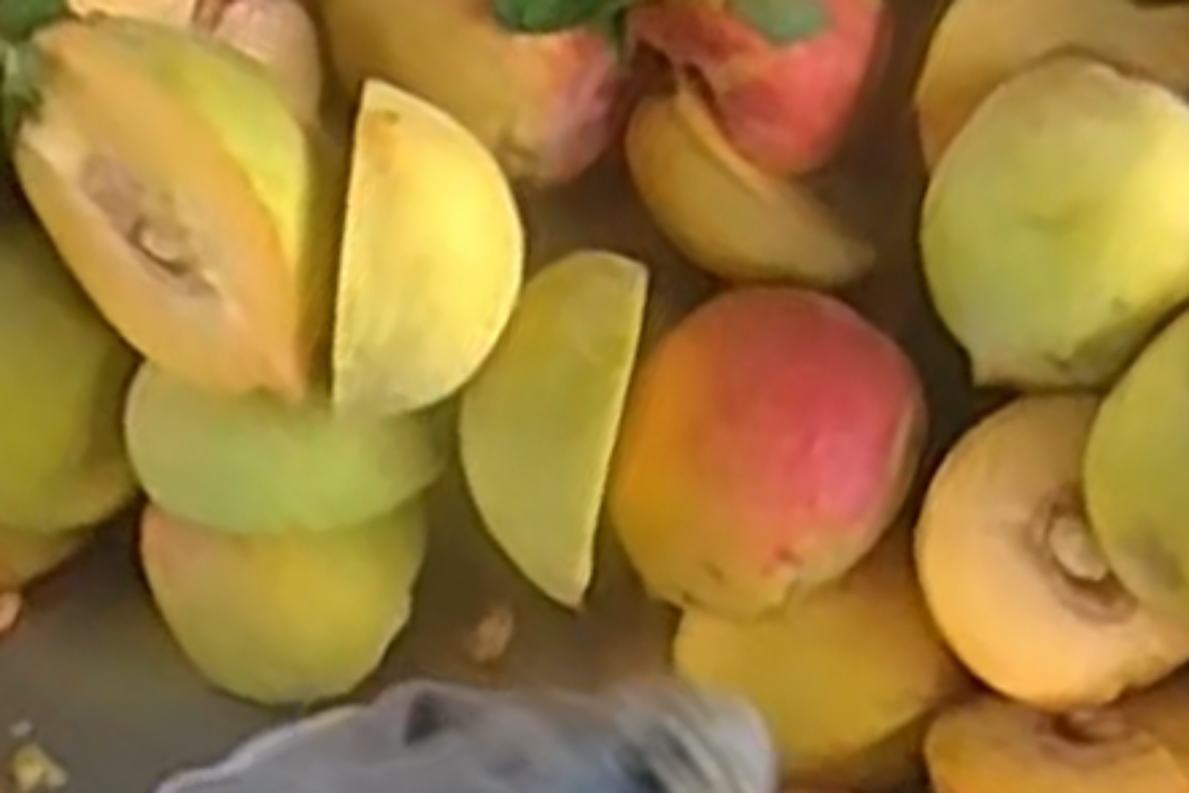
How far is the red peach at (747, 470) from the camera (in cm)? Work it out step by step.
Endpoints: (756, 286), (756, 615)
Real span ≈ 6.9 cm
Apparent span = 615 - 286 = 329 px
Focal length ≈ 2080 px
Depth = focal length · real span / apparent span = 2080 · 6.9 / 329 = 43.6 cm
